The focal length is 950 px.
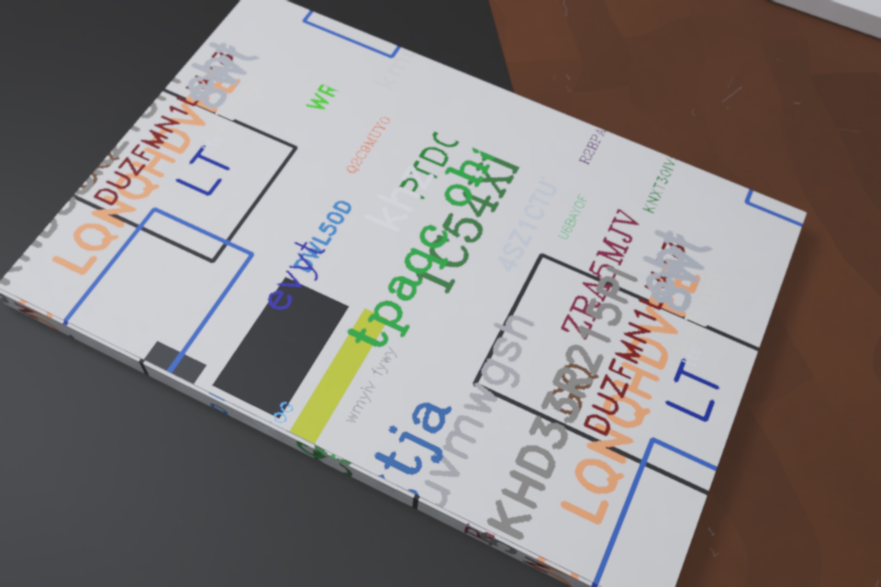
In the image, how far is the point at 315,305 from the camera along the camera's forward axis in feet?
1.054

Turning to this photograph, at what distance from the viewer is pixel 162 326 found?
0.314 metres

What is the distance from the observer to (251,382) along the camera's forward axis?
306mm

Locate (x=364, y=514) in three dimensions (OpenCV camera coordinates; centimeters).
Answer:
(-2.4, 6.9, 29.8)

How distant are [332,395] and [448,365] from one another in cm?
3.9

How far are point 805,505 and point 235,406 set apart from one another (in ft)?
0.613

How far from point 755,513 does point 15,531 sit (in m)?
0.232

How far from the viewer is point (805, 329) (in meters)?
0.340

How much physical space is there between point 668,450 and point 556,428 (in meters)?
0.036

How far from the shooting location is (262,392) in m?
0.305

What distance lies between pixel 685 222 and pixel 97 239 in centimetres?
20.9

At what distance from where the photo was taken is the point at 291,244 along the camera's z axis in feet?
1.092

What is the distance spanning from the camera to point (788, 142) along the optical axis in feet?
1.257

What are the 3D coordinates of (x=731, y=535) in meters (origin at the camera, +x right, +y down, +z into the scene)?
(0.093, 0.077, 0.301)

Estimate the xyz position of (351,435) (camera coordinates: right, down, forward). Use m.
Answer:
(-0.028, 0.045, 0.299)

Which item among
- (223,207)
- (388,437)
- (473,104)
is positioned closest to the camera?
(388,437)

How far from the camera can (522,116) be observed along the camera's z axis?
36.8 centimetres

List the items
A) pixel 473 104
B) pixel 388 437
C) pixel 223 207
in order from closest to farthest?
pixel 388 437 < pixel 223 207 < pixel 473 104

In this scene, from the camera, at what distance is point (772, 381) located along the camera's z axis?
32.9 centimetres

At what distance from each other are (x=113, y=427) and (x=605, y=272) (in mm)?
174

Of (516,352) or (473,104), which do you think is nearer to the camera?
(516,352)

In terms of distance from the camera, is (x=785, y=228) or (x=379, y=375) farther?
(x=785, y=228)

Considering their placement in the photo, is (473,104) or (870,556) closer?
(870,556)
